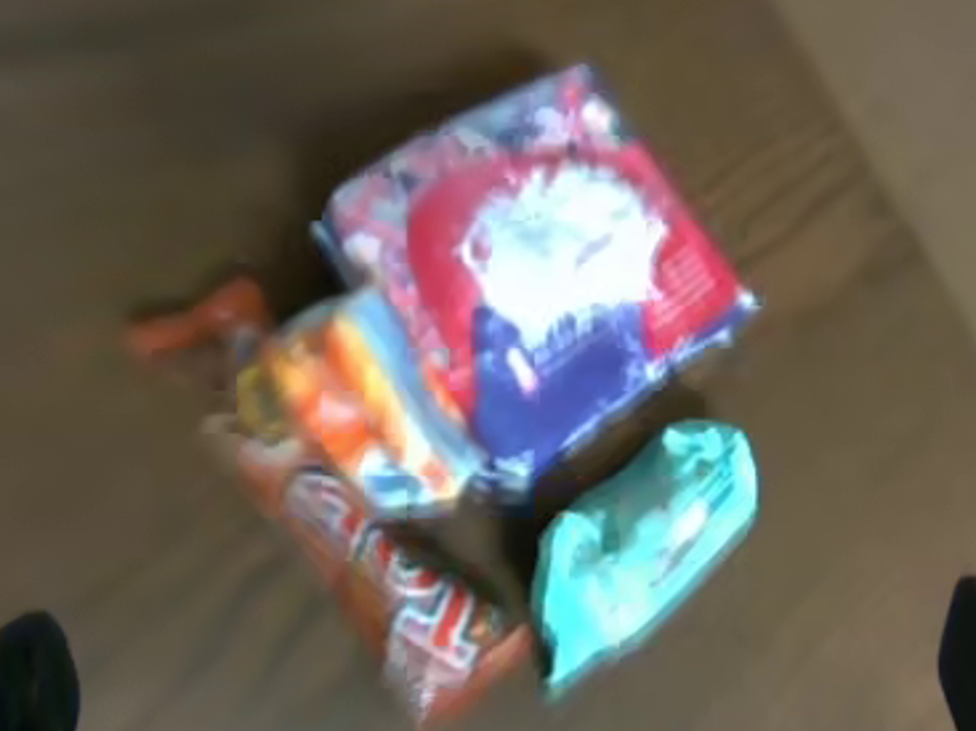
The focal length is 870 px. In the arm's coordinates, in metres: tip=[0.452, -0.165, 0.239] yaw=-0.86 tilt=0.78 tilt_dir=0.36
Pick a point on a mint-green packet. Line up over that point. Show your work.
Mint-green packet: pixel (636, 543)
Going straight down, the gripper lands at: (273, 631)
Gap right in the picture ~ 0.129 m
Gap up in the picture ~ 0.033 m
Picture right, in the arm's axes = (cos(yaw), sin(yaw)) = (cos(-0.86), sin(-0.86)) = (0.652, -0.758)
Picture up, in the arm's axes = (-sin(yaw), cos(yaw)) = (0.758, 0.652)
Move = gap right * picture right + gap up * picture up = 0.129 * (0.652, -0.758) + 0.033 * (0.758, 0.652) = (0.109, -0.076) m
Target = tip + move = (0.452, -0.165) + (0.109, -0.076) = (0.561, -0.241) m
Length of the move = sqrt(0.109**2 + (-0.076)**2) = 0.133 m
Lined up before moving (within 0.02 m)? 0.133 >= 0.02, so no
